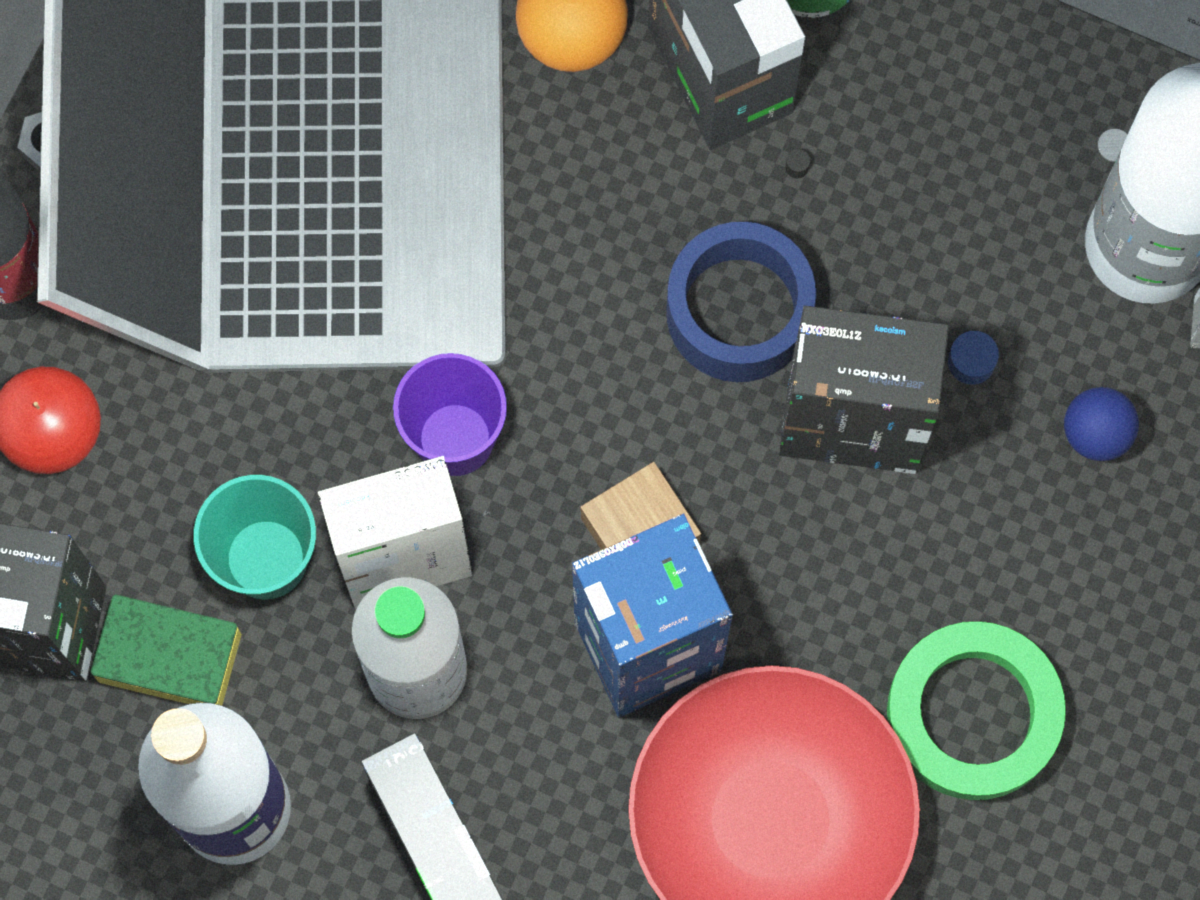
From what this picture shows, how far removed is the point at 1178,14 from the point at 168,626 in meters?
1.465

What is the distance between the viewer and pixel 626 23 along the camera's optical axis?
230.0 centimetres

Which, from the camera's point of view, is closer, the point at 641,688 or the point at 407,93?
the point at 641,688

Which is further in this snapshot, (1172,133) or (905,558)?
(905,558)

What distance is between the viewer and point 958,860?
86.60 inches

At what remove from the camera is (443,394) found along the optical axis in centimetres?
225.1

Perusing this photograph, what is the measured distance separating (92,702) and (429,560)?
256mm

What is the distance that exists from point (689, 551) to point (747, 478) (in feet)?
0.726

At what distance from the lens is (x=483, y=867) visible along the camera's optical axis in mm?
2113

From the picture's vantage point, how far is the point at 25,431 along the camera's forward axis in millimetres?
2205

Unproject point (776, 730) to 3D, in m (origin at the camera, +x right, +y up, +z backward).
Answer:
(0.117, -0.186, -2.211)

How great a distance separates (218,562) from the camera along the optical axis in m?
2.213

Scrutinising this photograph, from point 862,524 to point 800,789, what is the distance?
187 millimetres

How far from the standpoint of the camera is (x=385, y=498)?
2081 mm

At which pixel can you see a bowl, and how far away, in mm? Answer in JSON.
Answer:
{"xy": [773, 793], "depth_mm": 2206}

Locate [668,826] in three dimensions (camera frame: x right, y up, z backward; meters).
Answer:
(0.045, -0.247, -2.188)

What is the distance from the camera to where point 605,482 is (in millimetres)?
2262

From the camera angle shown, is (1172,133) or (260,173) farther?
(260,173)
